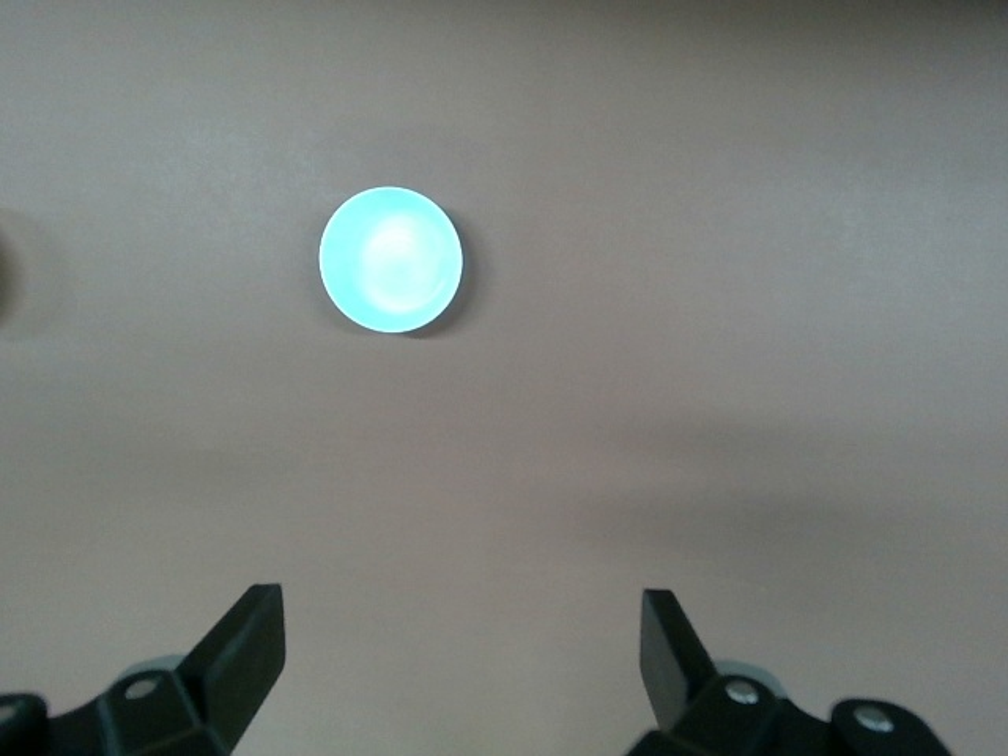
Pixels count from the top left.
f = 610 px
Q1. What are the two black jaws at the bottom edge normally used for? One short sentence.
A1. They are used to grip and pick up objects.

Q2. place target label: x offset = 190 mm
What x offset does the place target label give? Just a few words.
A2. 190 mm

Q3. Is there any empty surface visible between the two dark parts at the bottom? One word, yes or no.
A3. Yes

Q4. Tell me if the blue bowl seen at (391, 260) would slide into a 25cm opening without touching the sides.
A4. yep

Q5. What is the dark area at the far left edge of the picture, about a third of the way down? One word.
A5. Shadow

